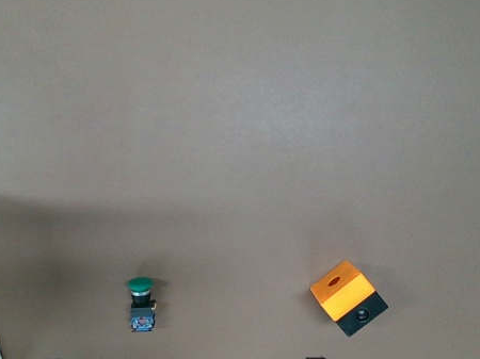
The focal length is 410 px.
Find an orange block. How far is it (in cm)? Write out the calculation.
Position in the image: (344, 288)
Endpoints: (321, 306), (362, 273)
Apparent size = sqrt((362 - 321)^2 + (306 - 273)^2) = 53 px
Physical size ≈ 7.2 cm
Depth = focal length * physical size / apparent size = 410 * 7.2 / 53 = 55.7 cm
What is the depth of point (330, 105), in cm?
60.2
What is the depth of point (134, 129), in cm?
61.3
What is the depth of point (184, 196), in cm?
62.9
